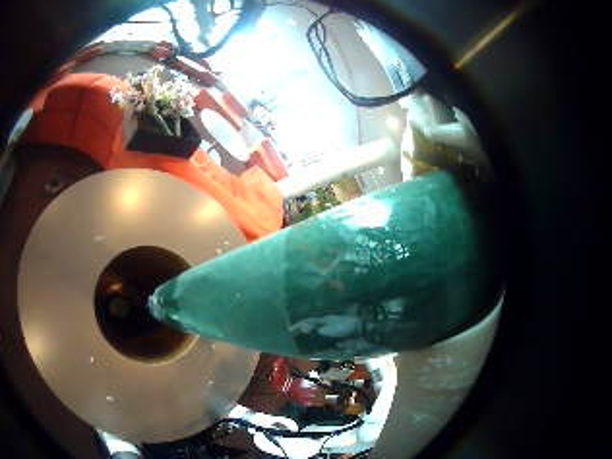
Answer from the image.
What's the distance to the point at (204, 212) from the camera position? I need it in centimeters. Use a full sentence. Seen from the camera, the point at (204, 212) lies at a depth of 46.8 cm.
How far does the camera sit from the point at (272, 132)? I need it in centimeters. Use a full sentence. Looking through the camera, the point at (272, 132) is about 507.2 cm away.
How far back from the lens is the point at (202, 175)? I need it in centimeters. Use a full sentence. The camera's distance to the point at (202, 175) comes out to 67.5 cm.
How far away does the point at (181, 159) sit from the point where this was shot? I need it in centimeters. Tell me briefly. The depth at the point at (181, 159) is 54.9 cm.
